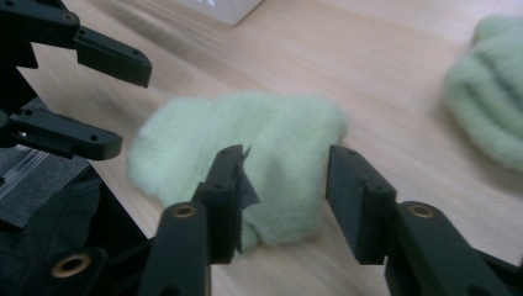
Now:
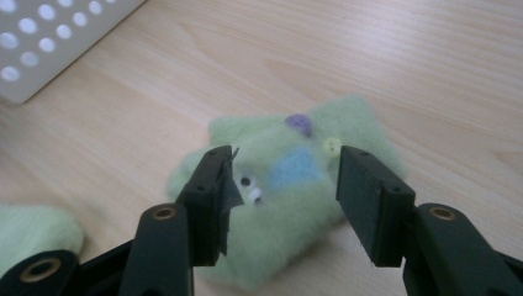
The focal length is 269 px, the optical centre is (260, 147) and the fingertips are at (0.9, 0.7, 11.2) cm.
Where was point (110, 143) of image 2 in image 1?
[335, 55]
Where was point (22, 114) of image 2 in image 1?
[235, 35]
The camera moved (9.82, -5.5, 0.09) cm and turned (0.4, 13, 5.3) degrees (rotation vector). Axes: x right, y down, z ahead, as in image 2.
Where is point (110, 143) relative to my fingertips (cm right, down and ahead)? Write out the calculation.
In image 1: (335, 55)
Lens distortion: small
Corrected for the turn = (335, 55) rotated by (-0.4, -13, -5.3) degrees = (264, 56)
Disparity in x = 264 − 110 = 154 px
Pixels from centre = 264 − 260 = 4 px
Depth = (focal length × move right − pixels from centre × move ahead) ÷ disparity = (269 × 9.82 − 4 × 0.09) ÷ 154 = (2641.58 − 0.36) ÷ 154 = 2641.22 ÷ 154 = 17.2 cm
Right of the camera = (x − centre x) × depth ÷ focal length = (110 − 260) × 17.2 ÷ 269 = -9.6 cm
Down from the camera = (y − centre y) × depth ÷ focal length = (143 − 147) × 17.2 ÷ 269 = -0.3 cm
Offset = (right, down, depth) − fingertips = (-9.6, -0.3, 17.2) − (0.9, 0.7, 11.2) = (-10.5, -1.0, 6.0) cm
Between the fingers? no
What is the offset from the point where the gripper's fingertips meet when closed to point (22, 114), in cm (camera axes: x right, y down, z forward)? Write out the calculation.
In image 1: (235, 35)
Lens distortion: small
Corrected for the turn = (235, 35) rotated by (-0.4, -13, -5.3) degrees = (160, 37)
Disparity in x = 160 − 22 = 138 px
Pixels from centre = 160 − 260 = -100 px
Depth = (focal length × move right − pixels from centre × move ahead) ÷ disparity = (269 × 9.82 − (-100) × 0.09) ÷ 138 = (2641.58 − (-9)) ÷ 138 = 2650.58 ÷ 138 = 19.2 cm
Right of the camera ≈ -17.2 cm
Down from the camera ≈ -2.4 cm
Offset = (right, down, depth) − fingertips = (-17.2, -2.4, 19.2) − (0.9, 0.7, 11.2) = (-18.1, -3.1, 8.0) cm
Between the fingers? no
